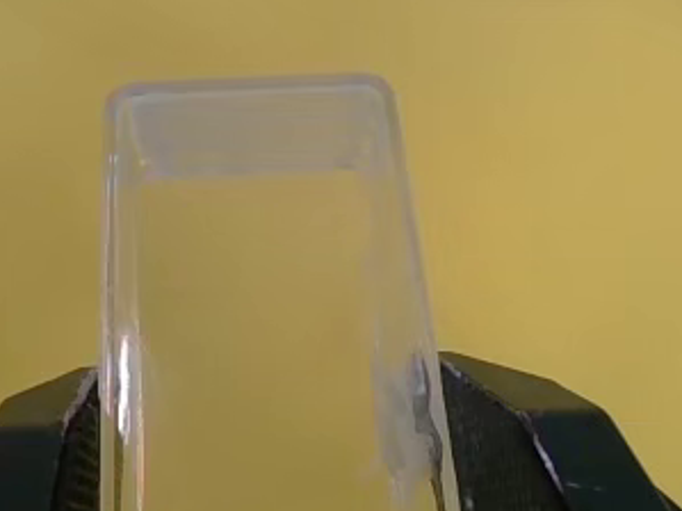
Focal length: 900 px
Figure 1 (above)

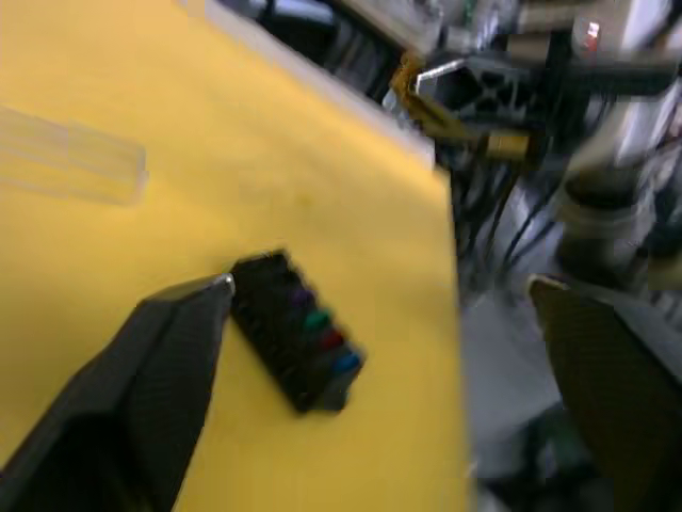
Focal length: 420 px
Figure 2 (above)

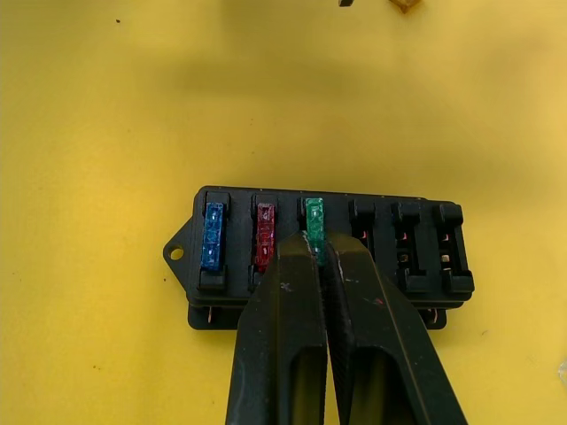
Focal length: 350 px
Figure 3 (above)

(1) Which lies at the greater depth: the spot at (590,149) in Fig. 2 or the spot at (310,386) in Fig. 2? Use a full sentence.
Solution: Out of the spot at (590,149) in Fig. 2 and the spot at (310,386) in Fig. 2, the one further from the camera is the spot at (310,386) in Fig. 2.
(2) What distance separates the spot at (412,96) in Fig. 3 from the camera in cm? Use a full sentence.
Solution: The spot at (412,96) in Fig. 3 is at a depth of 16.1 centimeters.
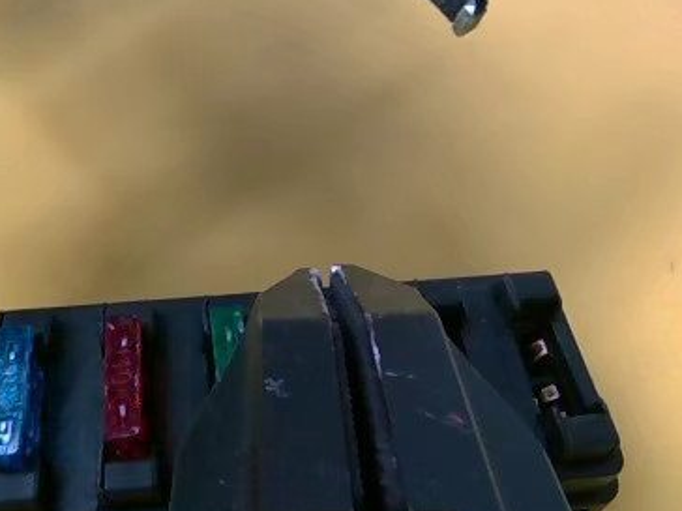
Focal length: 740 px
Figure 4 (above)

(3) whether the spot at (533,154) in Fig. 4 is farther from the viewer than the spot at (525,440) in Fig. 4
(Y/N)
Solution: Y.
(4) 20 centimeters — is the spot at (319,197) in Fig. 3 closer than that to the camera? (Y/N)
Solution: Y.
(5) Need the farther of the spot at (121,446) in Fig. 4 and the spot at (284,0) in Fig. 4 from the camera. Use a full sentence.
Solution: Looking at the spot at (121,446) in Fig. 4 and the spot at (284,0) in Fig. 4, the one further back is the spot at (284,0) in Fig. 4.
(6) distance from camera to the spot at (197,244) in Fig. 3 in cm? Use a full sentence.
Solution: The spot at (197,244) in Fig. 3 lies at roughly 11.1 centimeters from the camera.
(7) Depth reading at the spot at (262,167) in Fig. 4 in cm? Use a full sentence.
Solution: Relative to the camera, the spot at (262,167) in Fig. 4 sits at a depth of 15.8 centimeters.
